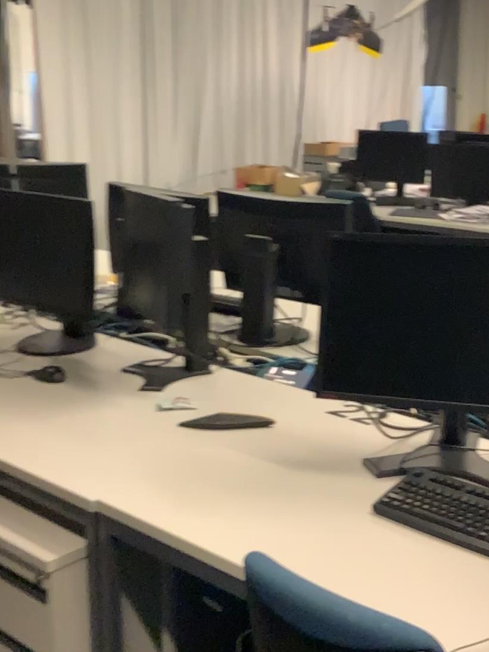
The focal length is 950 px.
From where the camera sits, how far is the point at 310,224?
9.08 feet

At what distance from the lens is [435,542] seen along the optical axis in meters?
1.71

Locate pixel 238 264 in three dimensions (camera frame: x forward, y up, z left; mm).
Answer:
(3064, 197, 18)

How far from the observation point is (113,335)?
309cm

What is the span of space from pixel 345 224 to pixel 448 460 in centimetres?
56

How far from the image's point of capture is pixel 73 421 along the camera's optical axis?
239 cm

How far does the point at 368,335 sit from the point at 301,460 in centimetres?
32

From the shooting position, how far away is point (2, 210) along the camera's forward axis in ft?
10.2

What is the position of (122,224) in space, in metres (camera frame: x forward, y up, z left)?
(2.79, 0.30, 0.35)

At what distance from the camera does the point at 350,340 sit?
2.03 metres

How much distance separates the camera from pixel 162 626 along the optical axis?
7.07ft

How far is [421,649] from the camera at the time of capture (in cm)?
122

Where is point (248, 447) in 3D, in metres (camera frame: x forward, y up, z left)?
(2.20, -0.28, -0.01)

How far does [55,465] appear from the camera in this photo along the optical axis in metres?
2.14
